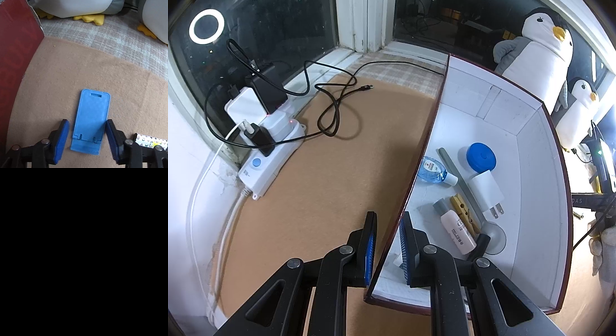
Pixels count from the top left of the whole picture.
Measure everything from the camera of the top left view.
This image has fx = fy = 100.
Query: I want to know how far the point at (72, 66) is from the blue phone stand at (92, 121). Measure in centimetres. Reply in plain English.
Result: approx 7.6 cm
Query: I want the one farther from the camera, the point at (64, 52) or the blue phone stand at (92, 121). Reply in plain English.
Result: It would be the point at (64, 52).
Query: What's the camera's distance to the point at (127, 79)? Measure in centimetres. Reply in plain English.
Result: 13.2 cm or so.
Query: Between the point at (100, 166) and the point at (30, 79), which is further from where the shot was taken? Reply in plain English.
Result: The point at (30, 79), I'd say.
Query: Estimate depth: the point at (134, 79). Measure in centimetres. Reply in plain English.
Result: 13.2 cm or so.
